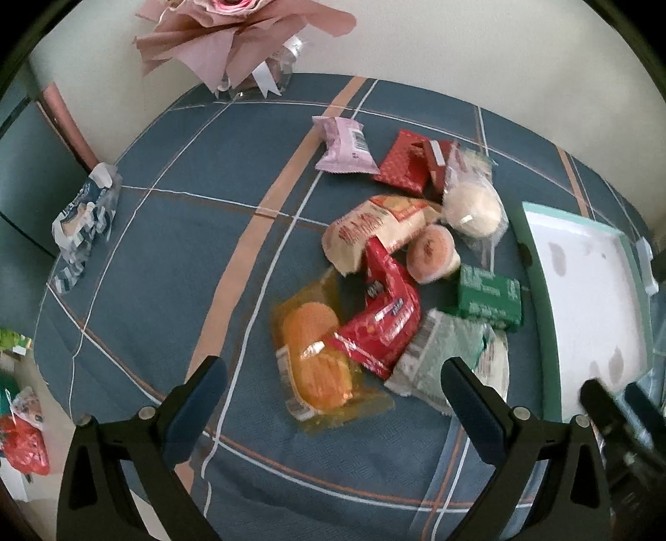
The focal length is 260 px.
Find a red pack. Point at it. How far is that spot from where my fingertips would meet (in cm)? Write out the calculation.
Where the fingertips would meet: pixel (331, 352), depth ≈ 13.1 cm
Red pack: pixel (383, 320), depth ≈ 14.7 cm
Ahead = object depth - fingertip depth = 14.7 - 13.1 = 1.6 cm
Right of the fingertips ≈ 3.1 cm
Down from the fingertips ≈ -1.4 cm
Total distance = sqrt(ahead^2 + right^2 + down^2) = sqrt(1.6^2 + 3.1^2 + (-1.4)^2) = 3.8 cm
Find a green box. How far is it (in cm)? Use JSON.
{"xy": [491, 298], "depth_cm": 17.0}
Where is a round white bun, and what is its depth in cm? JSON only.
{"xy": [472, 207], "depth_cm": 17.6}
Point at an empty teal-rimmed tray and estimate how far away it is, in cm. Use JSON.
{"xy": [537, 283], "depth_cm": 18.6}
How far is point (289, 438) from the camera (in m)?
0.16
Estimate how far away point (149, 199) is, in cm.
26.7
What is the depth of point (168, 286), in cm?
21.5
